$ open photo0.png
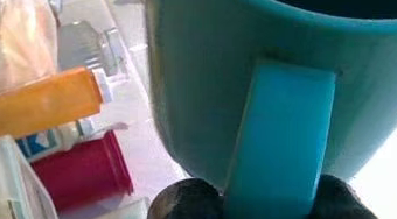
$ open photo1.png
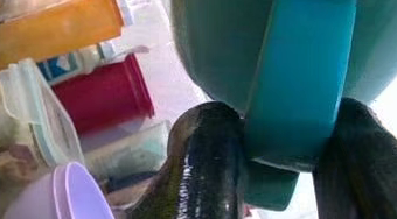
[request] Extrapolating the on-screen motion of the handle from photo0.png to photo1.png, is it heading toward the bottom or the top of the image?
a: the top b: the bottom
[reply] a
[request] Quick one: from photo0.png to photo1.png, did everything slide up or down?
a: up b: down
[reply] a
